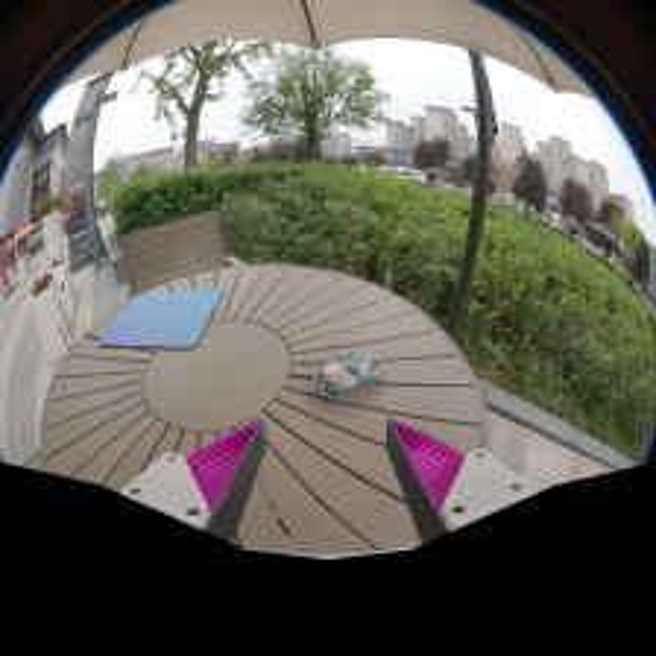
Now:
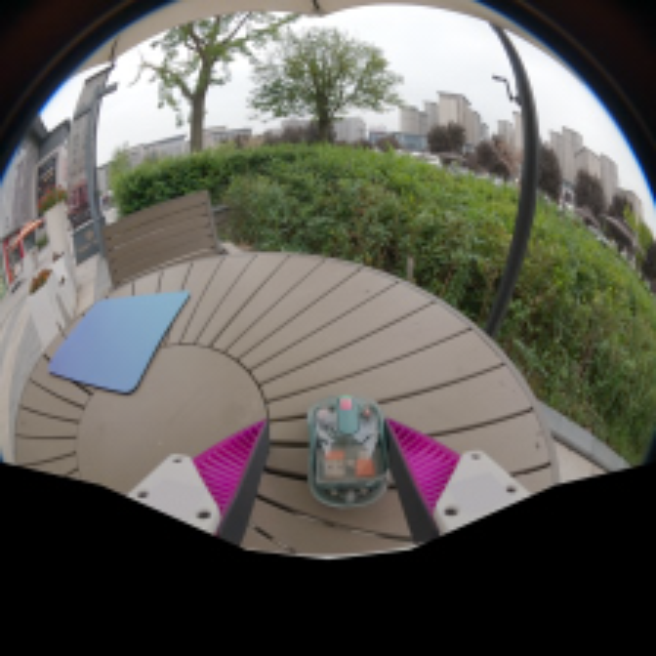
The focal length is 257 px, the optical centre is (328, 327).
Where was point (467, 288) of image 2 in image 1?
[440, 297]
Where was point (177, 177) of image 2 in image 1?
[173, 192]
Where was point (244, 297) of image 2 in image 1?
[264, 292]
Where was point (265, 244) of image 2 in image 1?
[257, 259]
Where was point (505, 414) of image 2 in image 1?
[434, 355]
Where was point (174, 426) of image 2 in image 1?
[230, 360]
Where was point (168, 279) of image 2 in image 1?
[200, 281]
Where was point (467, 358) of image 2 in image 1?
[410, 326]
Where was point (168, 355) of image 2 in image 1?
[216, 326]
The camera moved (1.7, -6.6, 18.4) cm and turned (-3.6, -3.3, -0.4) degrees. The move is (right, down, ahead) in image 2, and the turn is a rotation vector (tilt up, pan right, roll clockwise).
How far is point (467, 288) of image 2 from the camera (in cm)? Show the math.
In image 1: (440, 297)
Lens distortion: too large to triangulate
Depth ~ 130.1 cm
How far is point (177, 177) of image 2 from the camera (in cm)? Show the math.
In image 1: (173, 192)
Lens distortion: too large to triangulate
Depth ~ 237.5 cm
